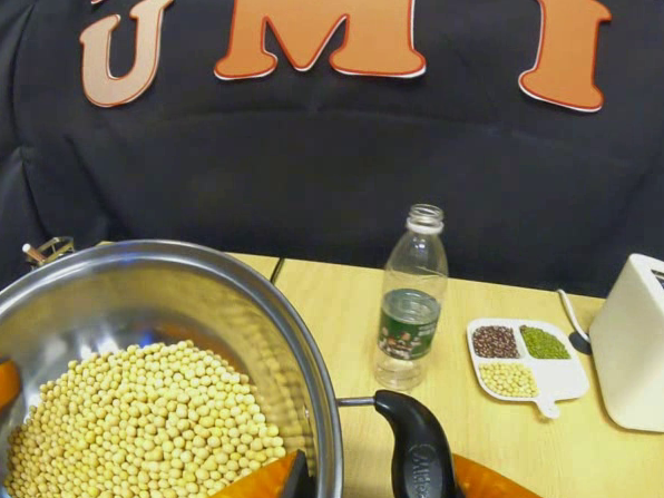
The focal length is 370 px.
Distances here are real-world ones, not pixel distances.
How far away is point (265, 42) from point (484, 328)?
595mm

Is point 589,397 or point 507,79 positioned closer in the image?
point 589,397

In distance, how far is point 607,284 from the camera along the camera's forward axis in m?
0.559

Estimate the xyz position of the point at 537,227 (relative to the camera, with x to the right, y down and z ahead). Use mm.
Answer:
(356, -53, 554)

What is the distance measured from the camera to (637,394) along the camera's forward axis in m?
0.232

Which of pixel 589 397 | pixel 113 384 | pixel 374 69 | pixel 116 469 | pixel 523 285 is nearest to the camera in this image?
pixel 116 469

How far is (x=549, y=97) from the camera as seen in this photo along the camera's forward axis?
0.439 m

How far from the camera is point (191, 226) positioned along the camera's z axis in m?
0.713

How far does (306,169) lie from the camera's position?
1.972 ft

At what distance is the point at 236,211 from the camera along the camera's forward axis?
671 mm

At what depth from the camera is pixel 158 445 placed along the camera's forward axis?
0.451ft

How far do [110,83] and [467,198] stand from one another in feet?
2.412

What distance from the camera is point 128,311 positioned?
19.5cm

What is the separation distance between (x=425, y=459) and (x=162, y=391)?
0.147 metres

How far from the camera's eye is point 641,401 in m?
0.228

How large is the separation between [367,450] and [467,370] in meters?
0.167

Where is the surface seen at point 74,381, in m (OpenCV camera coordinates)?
(-0.166, 0.085, 0.167)

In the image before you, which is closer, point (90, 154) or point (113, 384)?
point (113, 384)

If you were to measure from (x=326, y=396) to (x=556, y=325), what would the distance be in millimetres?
480

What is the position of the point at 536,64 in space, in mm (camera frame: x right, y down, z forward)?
(299, -341, 417)

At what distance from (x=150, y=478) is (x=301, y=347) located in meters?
0.113

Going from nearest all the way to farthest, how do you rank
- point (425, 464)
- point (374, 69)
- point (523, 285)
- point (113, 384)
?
1. point (425, 464)
2. point (113, 384)
3. point (374, 69)
4. point (523, 285)
